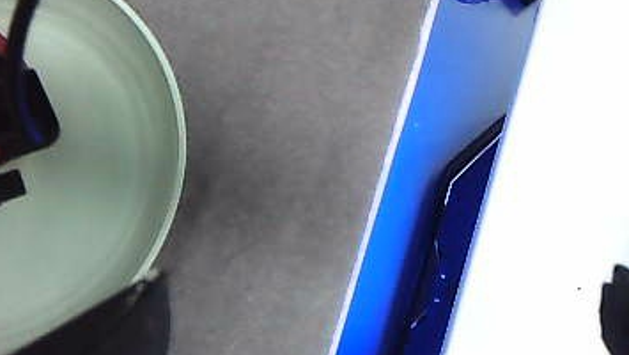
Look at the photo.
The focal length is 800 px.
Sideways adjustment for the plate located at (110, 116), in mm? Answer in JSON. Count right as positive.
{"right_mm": -132}

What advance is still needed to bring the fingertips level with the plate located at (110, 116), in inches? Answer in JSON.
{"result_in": 9.7}

